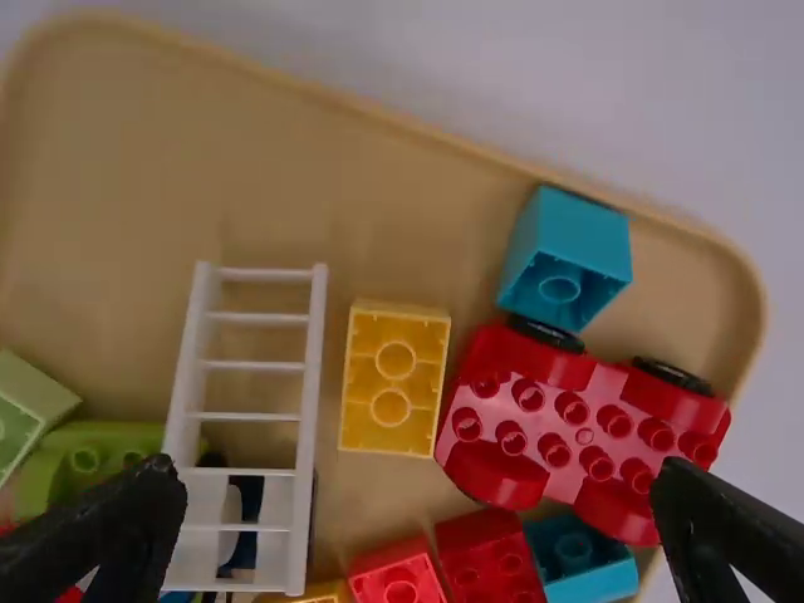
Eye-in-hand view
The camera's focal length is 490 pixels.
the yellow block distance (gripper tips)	2.8 inches
